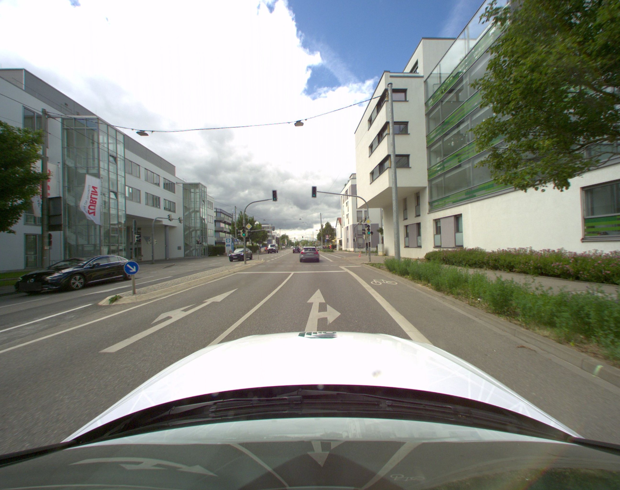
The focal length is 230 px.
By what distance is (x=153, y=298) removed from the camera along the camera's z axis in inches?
278

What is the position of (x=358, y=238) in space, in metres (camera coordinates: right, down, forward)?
(9.55, -1.11, 50.54)

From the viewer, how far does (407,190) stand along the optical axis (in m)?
21.5

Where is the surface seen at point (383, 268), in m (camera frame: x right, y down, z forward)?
(3.89, 1.41, 13.11)

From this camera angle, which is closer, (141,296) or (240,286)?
(141,296)

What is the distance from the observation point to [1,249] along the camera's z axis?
18194 mm

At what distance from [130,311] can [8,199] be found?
38.6 feet

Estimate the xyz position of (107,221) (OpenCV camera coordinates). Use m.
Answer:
(-20.65, -2.19, 23.16)

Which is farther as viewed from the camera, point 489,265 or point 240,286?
point 489,265

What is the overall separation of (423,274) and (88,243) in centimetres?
2884

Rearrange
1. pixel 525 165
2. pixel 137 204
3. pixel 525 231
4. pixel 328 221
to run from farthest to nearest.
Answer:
pixel 328 221
pixel 137 204
pixel 525 231
pixel 525 165

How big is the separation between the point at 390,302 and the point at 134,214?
3893cm

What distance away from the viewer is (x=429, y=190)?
789 inches

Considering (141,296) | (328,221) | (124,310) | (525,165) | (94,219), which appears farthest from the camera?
(328,221)

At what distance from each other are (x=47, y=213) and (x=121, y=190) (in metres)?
13.4

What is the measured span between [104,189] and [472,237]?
32041 mm

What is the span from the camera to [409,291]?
25.1 feet

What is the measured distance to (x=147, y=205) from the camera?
39.3 metres

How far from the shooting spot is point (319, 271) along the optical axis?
14.2 m

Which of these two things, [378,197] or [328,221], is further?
[328,221]

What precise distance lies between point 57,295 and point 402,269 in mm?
14558

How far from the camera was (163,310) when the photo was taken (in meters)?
5.84

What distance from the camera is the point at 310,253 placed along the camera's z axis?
20630 millimetres
